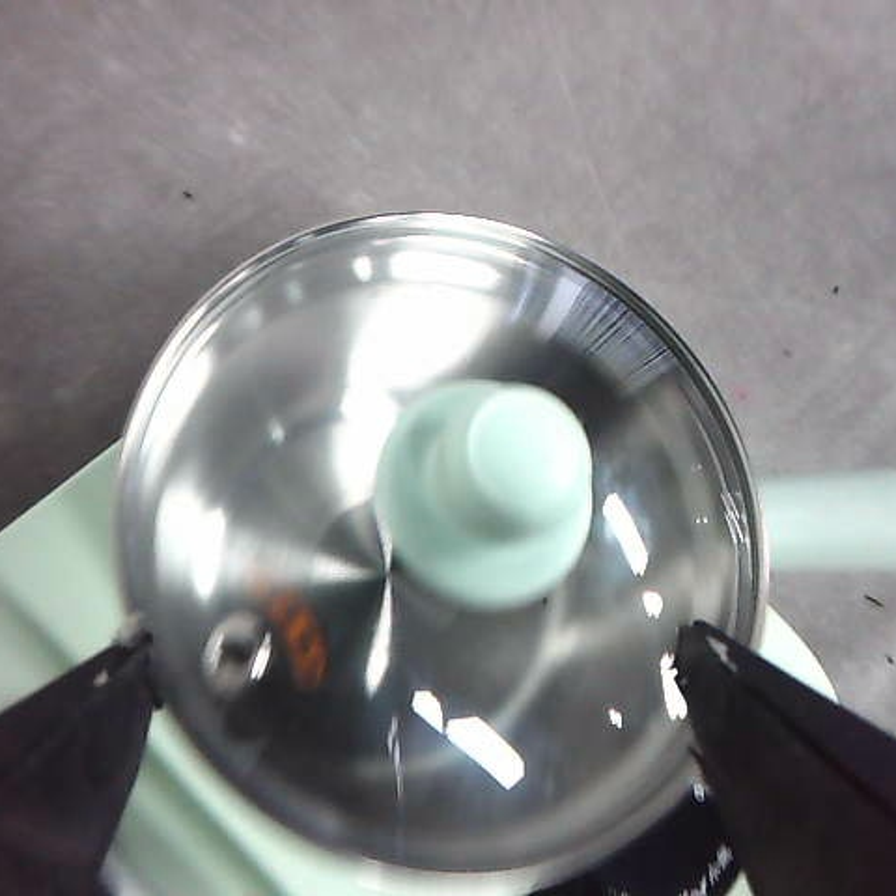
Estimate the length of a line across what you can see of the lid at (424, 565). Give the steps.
Real size ≈ 15.7 cm
Endpoints: (314, 838), (554, 247)
Size in pixels = √((554 − 314)² + (838 − 247)²) = 638 px
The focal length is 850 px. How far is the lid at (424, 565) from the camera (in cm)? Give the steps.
Depth = focal length × real size ÷ size in pixels = 850 × 15.7 ÷ 638 = 20.9 cm
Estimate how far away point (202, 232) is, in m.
0.368
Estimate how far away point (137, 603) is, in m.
0.179
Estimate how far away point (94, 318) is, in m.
0.345
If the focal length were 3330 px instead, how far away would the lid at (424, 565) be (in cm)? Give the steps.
Depth = focal length × real size ÷ size in pixels = 3330 × 15.7 ÷ 638 = 81.9 cm
